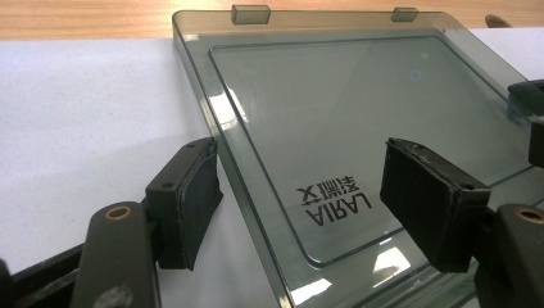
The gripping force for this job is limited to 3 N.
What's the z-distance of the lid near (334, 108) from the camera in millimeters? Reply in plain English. It's roughly 140 millimetres from the lens.
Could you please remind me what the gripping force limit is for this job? The limit is 3 N.
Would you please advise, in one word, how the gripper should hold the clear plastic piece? Gently
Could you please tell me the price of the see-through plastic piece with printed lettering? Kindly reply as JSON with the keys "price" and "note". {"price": null, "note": "Sorry, the price can't be told from the photo."}
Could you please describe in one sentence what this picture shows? Two black gripper fingers are positioned over a transparent greyish plastic cover with dark printed lettering, which rests on a white surface with wood visible behind it.
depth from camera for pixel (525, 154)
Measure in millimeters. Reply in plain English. Estimated at 176 millimetres.
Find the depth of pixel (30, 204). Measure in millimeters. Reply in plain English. About 87 millimetres from the camera.
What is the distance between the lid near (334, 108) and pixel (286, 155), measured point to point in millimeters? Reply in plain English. Looks like 44 millimetres.
